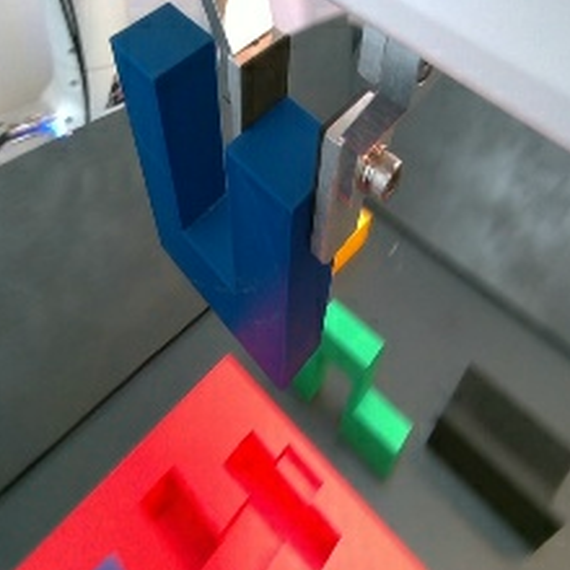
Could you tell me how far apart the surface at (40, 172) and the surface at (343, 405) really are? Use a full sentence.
The distance separating the surface at (40, 172) and the surface at (343, 405) is roughly 37.3 centimeters.
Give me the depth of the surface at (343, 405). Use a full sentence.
Along the camera's viewing axis, the surface at (343, 405) is 46.7 centimeters out.
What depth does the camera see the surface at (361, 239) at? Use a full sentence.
The camera sees the surface at (361, 239) at a depth of 61.2 centimeters.
